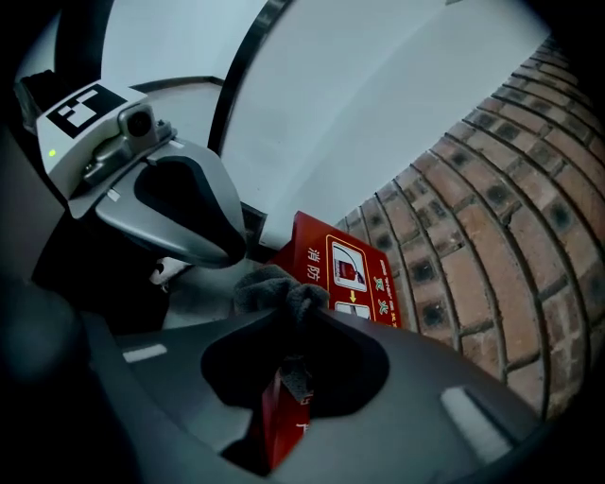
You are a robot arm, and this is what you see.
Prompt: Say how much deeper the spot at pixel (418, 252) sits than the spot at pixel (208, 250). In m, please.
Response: 0.148

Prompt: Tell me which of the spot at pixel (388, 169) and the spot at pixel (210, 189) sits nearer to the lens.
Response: spot at pixel (210, 189)

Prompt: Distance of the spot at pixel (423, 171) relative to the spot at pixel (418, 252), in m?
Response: 0.191

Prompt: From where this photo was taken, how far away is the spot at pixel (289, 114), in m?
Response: 0.375

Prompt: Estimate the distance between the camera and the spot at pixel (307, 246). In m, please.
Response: 0.168

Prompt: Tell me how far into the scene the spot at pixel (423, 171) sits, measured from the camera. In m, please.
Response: 0.249

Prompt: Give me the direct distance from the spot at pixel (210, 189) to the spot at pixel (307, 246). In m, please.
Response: 0.117

